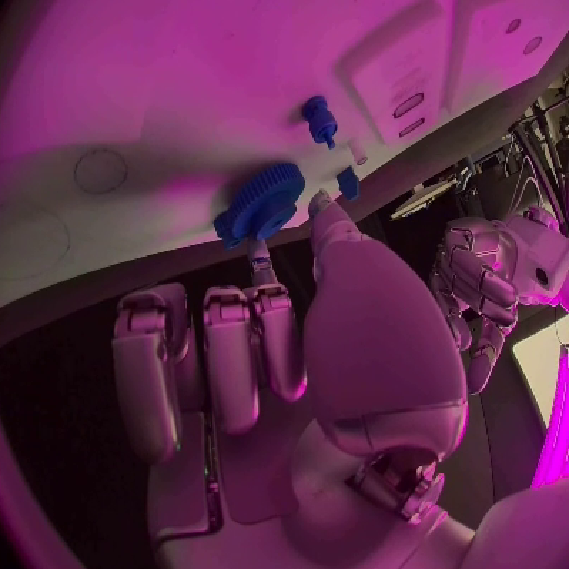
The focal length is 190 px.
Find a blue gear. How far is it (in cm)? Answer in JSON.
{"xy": [265, 203], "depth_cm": 12.5}
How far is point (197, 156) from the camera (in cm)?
7.7
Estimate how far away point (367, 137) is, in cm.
13.8
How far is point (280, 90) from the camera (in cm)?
6.8
